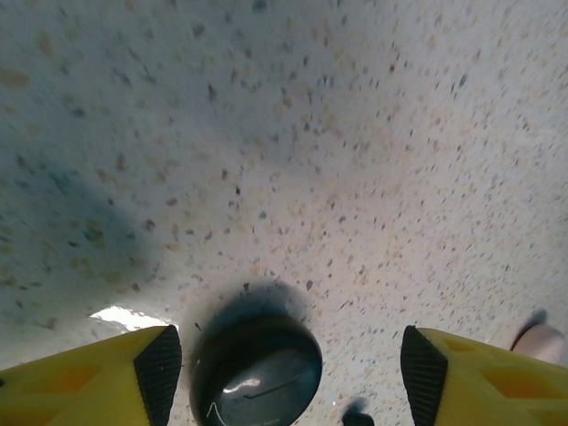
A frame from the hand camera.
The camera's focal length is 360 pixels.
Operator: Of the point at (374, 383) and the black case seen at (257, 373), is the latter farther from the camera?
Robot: No.
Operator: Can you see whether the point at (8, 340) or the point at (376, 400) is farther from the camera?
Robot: point at (376, 400)
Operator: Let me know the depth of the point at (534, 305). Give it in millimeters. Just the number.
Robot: 268
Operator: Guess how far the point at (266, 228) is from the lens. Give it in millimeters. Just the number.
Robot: 120
